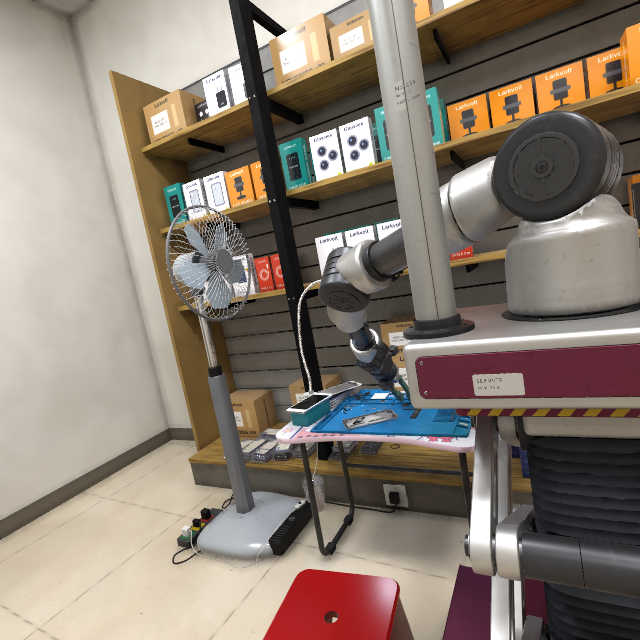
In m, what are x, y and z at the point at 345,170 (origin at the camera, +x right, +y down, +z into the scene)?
(0.098, -0.577, 1.576)

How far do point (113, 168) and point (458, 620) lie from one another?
269.3 cm

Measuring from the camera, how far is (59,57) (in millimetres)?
2289

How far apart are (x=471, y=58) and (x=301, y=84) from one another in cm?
62.5

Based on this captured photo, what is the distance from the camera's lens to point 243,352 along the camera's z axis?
2244 millimetres

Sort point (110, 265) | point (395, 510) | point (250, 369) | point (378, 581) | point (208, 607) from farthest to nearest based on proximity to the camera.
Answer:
point (110, 265), point (250, 369), point (395, 510), point (208, 607), point (378, 581)

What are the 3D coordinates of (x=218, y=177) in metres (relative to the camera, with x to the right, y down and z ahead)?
(-0.455, -0.638, 1.829)

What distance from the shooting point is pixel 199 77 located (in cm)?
205.1

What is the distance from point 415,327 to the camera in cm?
52.5

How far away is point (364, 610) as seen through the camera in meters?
0.773

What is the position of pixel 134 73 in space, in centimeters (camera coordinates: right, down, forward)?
(-101.6, -135.0, 223.6)

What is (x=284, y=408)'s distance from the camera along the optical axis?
2189 mm

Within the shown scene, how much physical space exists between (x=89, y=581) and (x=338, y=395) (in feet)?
3.555

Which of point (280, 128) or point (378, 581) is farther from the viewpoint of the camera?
point (280, 128)

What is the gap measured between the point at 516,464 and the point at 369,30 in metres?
1.572

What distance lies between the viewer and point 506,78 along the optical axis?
1448 mm

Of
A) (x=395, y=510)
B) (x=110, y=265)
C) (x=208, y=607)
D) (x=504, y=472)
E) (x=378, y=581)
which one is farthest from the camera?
(x=110, y=265)

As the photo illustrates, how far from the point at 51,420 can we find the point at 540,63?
2605 millimetres

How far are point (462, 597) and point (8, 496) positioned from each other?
6.598ft

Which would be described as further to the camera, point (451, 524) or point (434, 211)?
point (451, 524)

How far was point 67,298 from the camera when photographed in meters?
2.190

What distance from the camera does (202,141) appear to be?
6.254ft

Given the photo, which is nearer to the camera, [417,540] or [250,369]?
[417,540]
